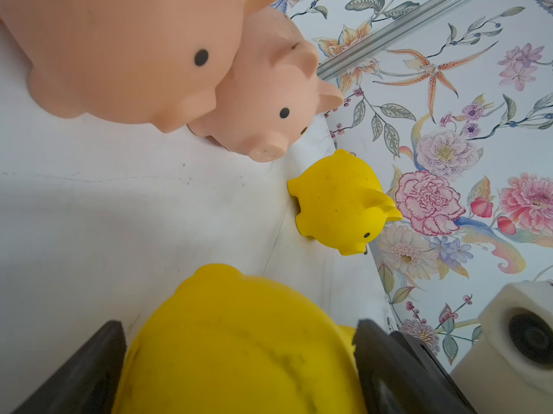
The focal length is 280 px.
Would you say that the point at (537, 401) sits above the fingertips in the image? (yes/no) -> No.
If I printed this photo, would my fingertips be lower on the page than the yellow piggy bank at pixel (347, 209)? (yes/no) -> Yes.
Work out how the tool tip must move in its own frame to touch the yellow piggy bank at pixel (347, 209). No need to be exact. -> Right by 12 centimeters / down by 8 centimeters / forward by 20 centimeters.
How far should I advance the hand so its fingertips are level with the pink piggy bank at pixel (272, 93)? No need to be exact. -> 13 centimeters.
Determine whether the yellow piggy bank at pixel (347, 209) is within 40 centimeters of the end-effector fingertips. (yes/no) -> Yes.
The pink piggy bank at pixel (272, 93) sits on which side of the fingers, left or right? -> Right.
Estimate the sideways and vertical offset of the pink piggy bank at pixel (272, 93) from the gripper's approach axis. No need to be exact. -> Right by 2 centimeters / up by 5 centimeters.
